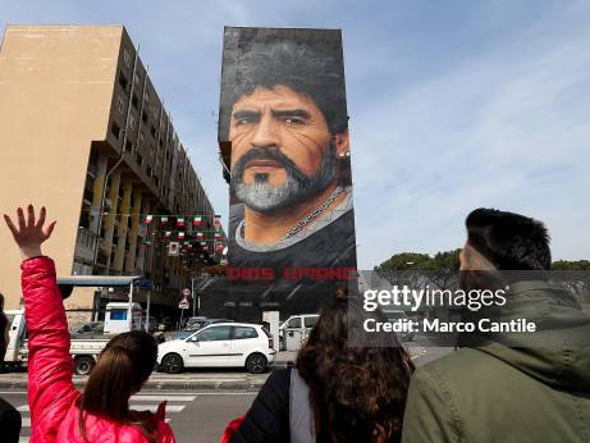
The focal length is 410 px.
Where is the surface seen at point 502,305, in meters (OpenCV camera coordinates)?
(0.64, 0.26, 1.31)

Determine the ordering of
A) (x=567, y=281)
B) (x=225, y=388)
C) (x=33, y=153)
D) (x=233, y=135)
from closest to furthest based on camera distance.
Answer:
(x=567, y=281), (x=225, y=388), (x=33, y=153), (x=233, y=135)

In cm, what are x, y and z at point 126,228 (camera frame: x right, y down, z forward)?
(-1444, 60, 3460)

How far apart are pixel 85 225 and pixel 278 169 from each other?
14.5 m

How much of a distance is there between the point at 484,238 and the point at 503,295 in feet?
0.65

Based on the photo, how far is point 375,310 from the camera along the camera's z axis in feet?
6.59

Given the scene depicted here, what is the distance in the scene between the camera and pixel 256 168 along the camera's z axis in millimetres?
31712

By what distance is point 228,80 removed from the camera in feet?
110

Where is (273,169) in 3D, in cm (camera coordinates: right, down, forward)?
(-171, -400, 3174)

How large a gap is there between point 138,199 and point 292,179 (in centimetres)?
1635

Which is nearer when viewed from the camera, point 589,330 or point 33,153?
point 589,330

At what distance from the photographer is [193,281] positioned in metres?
45.3

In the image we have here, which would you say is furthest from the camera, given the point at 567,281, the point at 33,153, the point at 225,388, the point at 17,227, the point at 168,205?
the point at 168,205

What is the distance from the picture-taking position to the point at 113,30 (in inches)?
1210

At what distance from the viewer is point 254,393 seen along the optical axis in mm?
10293

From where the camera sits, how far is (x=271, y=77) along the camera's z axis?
111 feet

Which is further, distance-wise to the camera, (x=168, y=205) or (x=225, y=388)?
(x=168, y=205)

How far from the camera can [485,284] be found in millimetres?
1429

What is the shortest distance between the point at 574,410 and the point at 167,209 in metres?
47.7

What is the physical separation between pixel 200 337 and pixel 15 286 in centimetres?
1734

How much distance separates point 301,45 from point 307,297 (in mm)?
20799

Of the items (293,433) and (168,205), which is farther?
(168,205)

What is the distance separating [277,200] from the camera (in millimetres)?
31344
